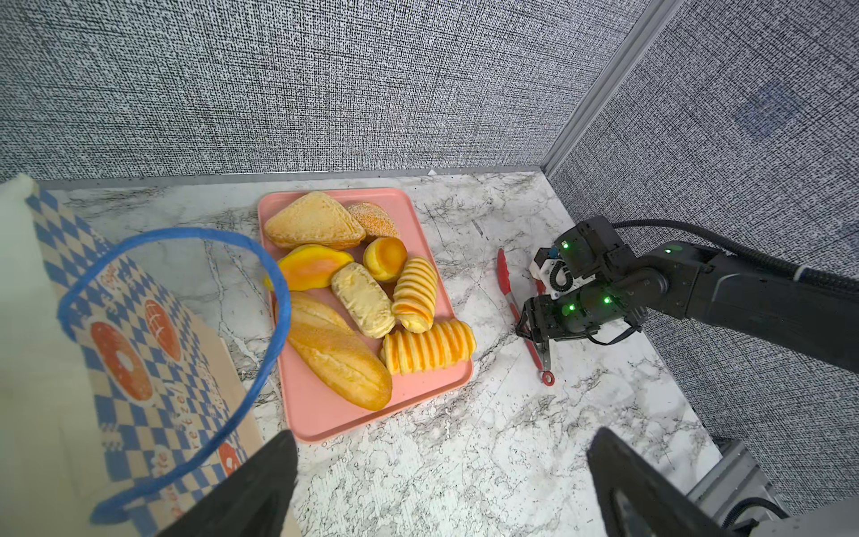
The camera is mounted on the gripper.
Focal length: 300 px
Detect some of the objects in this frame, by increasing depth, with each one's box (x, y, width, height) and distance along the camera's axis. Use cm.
yellow glazed bread: [288, 292, 104, 119]; 37.4 cm
pink tray: [258, 188, 215, 255]; 37.8 cm
yellow glazed bread: [331, 263, 64, 75]; 41.1 cm
yellow glazed bread: [392, 256, 46, 77]; 41.6 cm
yellow glazed bread: [379, 320, 97, 55]; 43.6 cm
yellow glazed bread: [363, 237, 45, 45]; 44.7 cm
yellow glazed bread: [264, 192, 102, 58]; 45.1 cm
yellow glazed bread: [347, 202, 53, 37]; 48.8 cm

